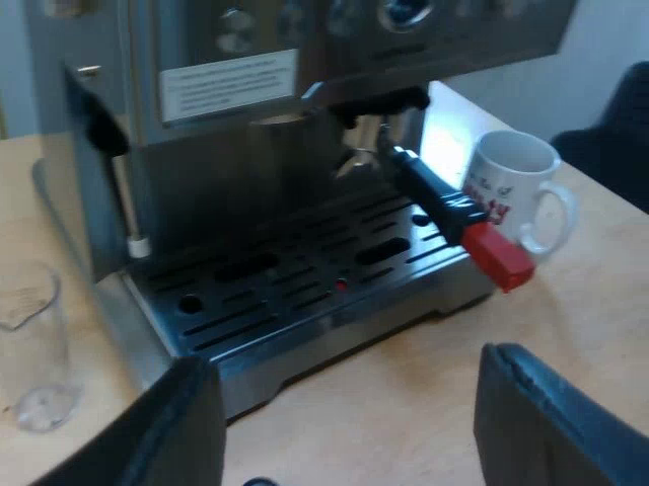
Say which is more distant from the camera: the holder seen at 360,154 or the glossy white mug seen at 512,182.
The glossy white mug
i need the depth for the surface at 49,330
[mm]
369 mm
The espresso machine seen at 203,152 and the surface at 533,58: distance, in mm?
241 mm
Checking: how far is the surface at 49,330 from the glossy white mug seen at 512,182, in mm?
408 mm
distance from the holder seen at 360,154 to the slotted dark drip tray seen at 304,273, in mm?
103 mm
